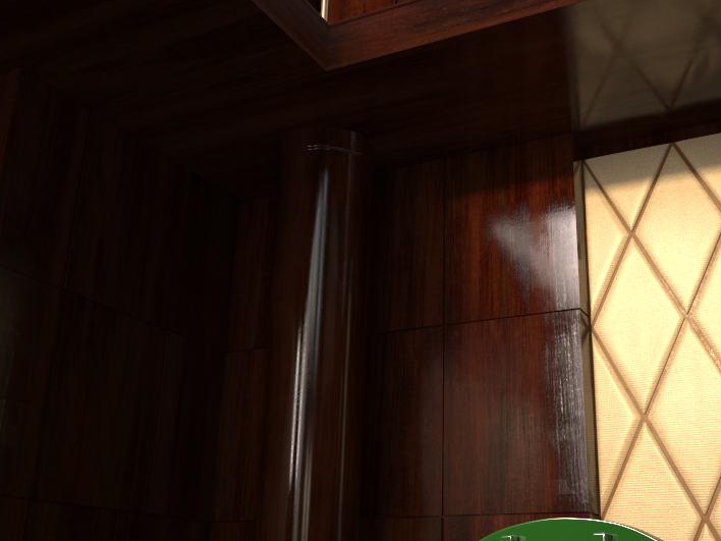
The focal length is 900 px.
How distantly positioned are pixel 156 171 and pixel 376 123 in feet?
2.63

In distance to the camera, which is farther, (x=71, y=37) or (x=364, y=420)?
(x=364, y=420)

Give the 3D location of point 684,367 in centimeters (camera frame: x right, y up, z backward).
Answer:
(96, -29, -261)

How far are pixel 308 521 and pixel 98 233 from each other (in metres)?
1.12

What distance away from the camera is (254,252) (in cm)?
347

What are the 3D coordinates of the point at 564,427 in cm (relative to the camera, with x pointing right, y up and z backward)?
(60, -46, -264)

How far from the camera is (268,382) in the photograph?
2.79 meters

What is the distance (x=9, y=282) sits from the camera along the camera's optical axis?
2.58 m

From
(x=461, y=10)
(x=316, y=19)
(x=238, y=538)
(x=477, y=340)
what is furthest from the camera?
(x=238, y=538)

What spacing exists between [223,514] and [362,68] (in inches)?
62.5

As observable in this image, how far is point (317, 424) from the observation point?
8.74ft

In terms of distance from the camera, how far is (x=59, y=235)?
109 inches

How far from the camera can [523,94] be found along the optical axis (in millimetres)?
2741

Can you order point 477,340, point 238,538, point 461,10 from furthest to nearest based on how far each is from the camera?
point 238,538 → point 477,340 → point 461,10

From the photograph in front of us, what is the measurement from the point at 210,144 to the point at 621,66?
1.40 m

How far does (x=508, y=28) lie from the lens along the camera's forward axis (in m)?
2.43

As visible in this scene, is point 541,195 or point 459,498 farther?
point 541,195

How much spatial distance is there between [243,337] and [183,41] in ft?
3.91

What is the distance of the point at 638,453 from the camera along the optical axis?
8.52 ft

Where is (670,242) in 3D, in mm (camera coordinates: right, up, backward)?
(961, 85, -2748)

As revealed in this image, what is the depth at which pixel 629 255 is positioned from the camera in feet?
9.20

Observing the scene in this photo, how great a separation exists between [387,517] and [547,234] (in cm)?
103

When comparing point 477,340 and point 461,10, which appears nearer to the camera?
point 461,10
